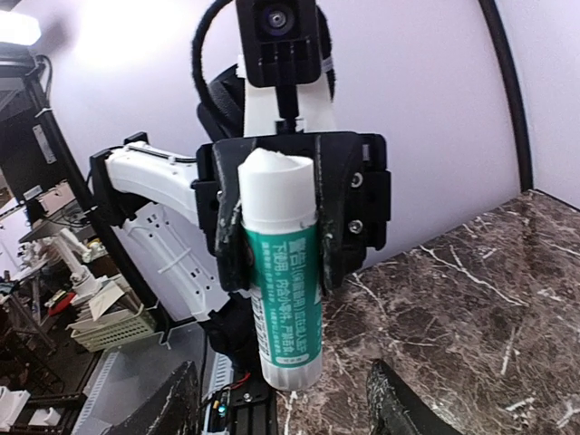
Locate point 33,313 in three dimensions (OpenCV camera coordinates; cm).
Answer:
(-266.6, 102.2, 250.3)

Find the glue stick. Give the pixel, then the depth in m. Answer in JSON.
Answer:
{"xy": [285, 308], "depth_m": 0.091}

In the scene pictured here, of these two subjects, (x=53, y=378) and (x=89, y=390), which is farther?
(x=53, y=378)

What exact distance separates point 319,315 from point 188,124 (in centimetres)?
55.9

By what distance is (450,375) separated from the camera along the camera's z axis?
1.129ft

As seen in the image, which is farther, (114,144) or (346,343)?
(114,144)

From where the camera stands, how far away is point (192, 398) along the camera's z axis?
8.2cm

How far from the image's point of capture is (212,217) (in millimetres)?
169

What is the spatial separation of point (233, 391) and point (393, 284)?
1.176ft

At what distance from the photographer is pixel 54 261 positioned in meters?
2.642

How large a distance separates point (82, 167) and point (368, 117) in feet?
2.044

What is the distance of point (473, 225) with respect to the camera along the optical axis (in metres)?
0.605

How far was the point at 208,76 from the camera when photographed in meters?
0.542

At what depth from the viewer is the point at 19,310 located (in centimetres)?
227.8

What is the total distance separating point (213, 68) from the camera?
536mm

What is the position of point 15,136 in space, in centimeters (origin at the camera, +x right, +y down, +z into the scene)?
(-67.4, -20.7, 56.9)

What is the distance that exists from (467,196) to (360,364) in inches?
18.72

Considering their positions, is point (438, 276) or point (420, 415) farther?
point (438, 276)
